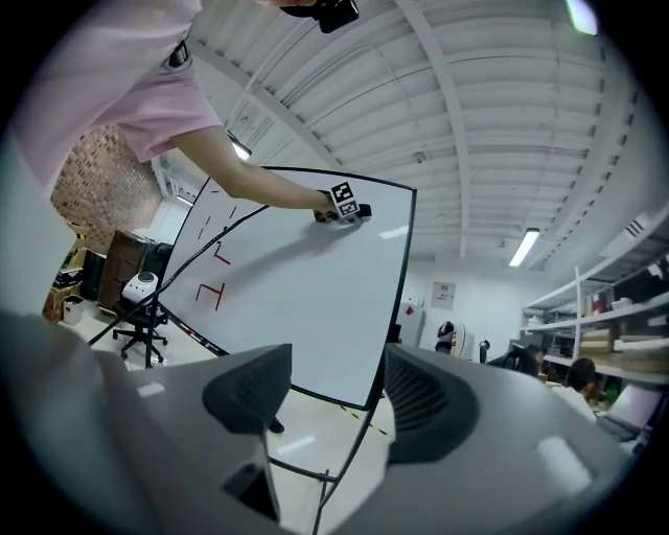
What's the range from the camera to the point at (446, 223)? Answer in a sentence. The distance between the camera and the point at (446, 223) comes out to 239 centimeters.
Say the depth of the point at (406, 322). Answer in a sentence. From the viewpoint of this photo, the point at (406, 322) is 318 centimeters away.
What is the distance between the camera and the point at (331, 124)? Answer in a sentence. Seen from the camera, the point at (331, 124) lies at a depth of 139 centimeters.
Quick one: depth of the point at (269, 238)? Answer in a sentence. Relative to the camera, the point at (269, 238) sits at a depth of 60 centimeters.
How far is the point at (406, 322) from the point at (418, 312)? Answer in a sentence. The segment joining the point at (406, 322) and the point at (418, 312) has a length of 34 centimeters.
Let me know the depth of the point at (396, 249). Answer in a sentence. From the viewpoint of this photo, the point at (396, 249) is 55 centimeters away.
